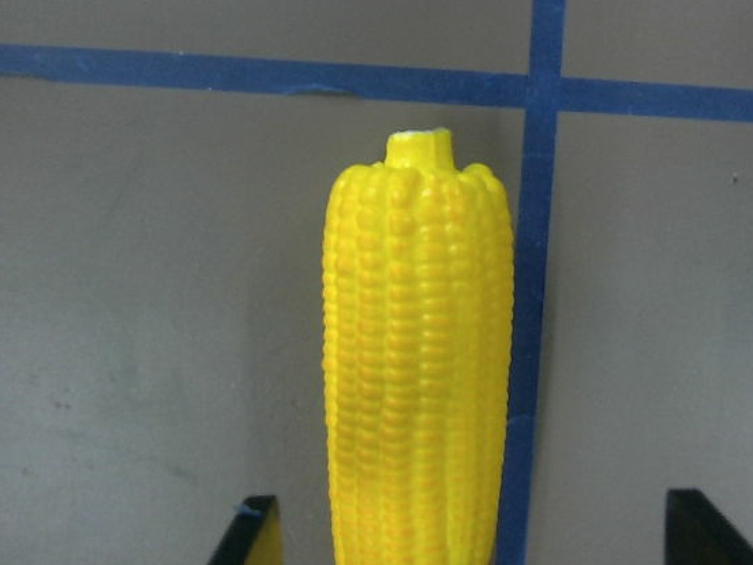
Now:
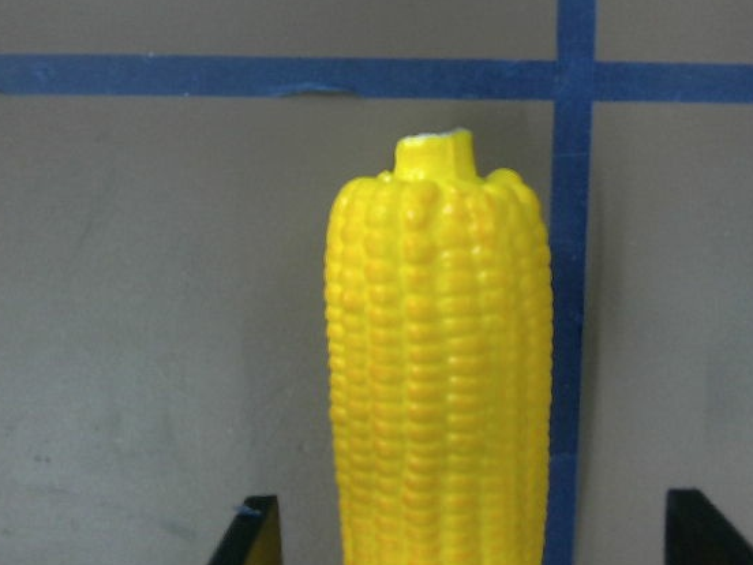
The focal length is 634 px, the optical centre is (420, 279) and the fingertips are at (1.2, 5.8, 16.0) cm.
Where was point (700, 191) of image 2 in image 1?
[646, 192]
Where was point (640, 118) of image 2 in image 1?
[598, 127]
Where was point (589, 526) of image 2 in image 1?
[544, 481]
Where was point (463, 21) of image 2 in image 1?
[450, 38]
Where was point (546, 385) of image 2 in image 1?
[506, 347]
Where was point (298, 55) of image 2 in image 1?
[308, 59]
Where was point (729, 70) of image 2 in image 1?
[673, 89]
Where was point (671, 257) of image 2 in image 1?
[620, 247]
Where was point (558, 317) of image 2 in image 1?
[520, 291]
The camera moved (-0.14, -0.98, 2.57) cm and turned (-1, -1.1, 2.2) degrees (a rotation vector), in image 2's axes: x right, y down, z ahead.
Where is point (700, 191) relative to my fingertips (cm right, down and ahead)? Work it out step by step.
Same point in image 1: (646, 192)
Lens distortion: small
Corrected for the turn = (646, 192) rotated by (1, 1.1, -2.2) degrees = (657, 171)
Disparity in x = 657 - 700 = -43 px
Pixels from centre = 657 - 420 = 237 px
Depth = (focal length · move right - pixels from centre · move ahead) / disparity = (634 · (-0.14) - 237 · 2.57) / (-43) = (-88.76 - 609.09) / (-43) = -697.85 / (-43) = 16.2 cm
Right of the camera = (x - centre x) · depth / focal length = (700 - 420) · 16.2 / 634 = 7.2 cm
Down from the camera = (y - centre y) · depth / focal length = (191 - 279) · 16.2 / 634 = -2.2 cm
Offset = (right, down, depth) - fingertips = (7.2, -2.2, 16.2) - (1.2, 5.8, 16.0) = (6.0, -8.0, 0.2) cm
Would the fingertips close on that exact spot? no
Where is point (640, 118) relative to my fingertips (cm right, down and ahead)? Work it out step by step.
Same point in image 1: (598, 127)
Lens distortion: small
Corrected for the turn = (598, 127) rotated by (1, 1.1, -2.2) degrees = (606, 107)
Disparity in x = 606 - 640 = -34 px
Pixels from centre = 606 - 420 = 186 px
Depth = (focal length · move right - pixels from centre · move ahead) / disparity = (634 · (-0.14) - 186 · 2.57) / (-34) = (-88.76 - 478.02) / (-34) = -566.78 / (-34) = 16.7 cm
Right of the camera = (x - centre x) · depth / focal length = (640 - 420) · 16.7 / 634 = 5.8 cm
Down from the camera = (y - centre y) · depth / focal length = (118 - 279) · 16.7 / 634 = -4.2 cm
Offset = (right, down, depth) - fingertips = (5.8, -4.2, 16.7) - (1.2, 5.8, 16.0) = (4.6, -10.0, 0.7) cm
Would the fingertips close on that exact spot? no
